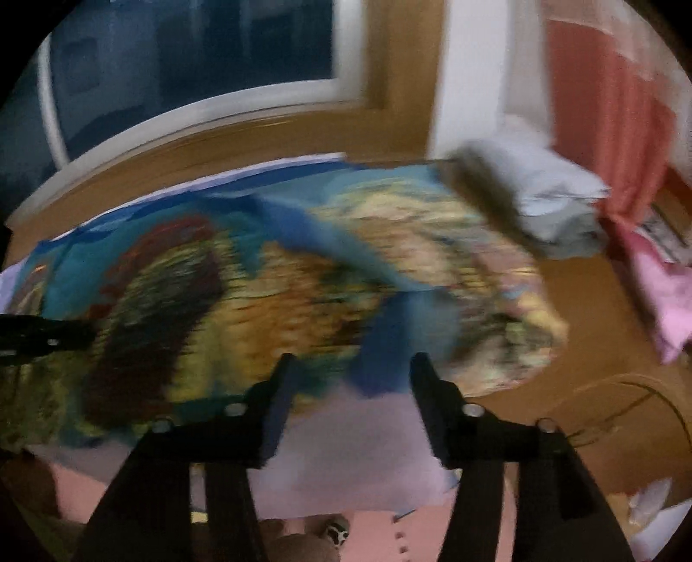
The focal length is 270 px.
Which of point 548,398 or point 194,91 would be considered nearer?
point 548,398

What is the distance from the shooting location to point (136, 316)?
7.60 inches

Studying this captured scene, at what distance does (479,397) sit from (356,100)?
1.590ft

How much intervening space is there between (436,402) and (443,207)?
0.232 meters

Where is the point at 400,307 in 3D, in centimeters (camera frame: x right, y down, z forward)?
(4.0, 1.4, 19.5)

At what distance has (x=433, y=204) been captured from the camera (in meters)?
0.264

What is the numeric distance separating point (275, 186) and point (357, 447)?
316 millimetres

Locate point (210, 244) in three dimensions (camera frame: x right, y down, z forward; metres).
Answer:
(-0.142, -0.047, 0.250)

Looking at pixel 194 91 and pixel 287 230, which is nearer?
pixel 287 230

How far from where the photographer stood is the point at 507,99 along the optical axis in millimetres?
331

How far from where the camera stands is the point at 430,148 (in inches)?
16.35

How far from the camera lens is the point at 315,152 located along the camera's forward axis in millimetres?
381

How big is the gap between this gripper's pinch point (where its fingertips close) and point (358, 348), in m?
0.054

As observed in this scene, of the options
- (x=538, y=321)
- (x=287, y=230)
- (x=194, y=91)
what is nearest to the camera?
(x=538, y=321)

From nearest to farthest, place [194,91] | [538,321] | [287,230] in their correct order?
[538,321] < [287,230] < [194,91]

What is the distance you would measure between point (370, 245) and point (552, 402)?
20.3 centimetres

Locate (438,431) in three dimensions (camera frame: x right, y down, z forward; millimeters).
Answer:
(30, 46, 73)

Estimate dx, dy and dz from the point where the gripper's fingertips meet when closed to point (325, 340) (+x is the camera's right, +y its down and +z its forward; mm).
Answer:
(-15, -1, 52)

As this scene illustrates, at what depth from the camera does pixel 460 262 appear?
191 mm

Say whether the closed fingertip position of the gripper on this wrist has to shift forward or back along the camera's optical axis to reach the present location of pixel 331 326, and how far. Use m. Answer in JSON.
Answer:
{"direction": "forward", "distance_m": 0.057}

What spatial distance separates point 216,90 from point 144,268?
345 mm

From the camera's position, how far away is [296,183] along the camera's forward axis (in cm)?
32.0

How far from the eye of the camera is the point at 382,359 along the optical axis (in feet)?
0.593

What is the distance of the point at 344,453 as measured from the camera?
0.147 m

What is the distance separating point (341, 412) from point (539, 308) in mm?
162

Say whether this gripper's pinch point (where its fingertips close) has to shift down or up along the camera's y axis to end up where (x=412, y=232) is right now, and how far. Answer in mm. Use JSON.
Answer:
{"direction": "up", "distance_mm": 81}

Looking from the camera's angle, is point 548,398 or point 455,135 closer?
point 548,398
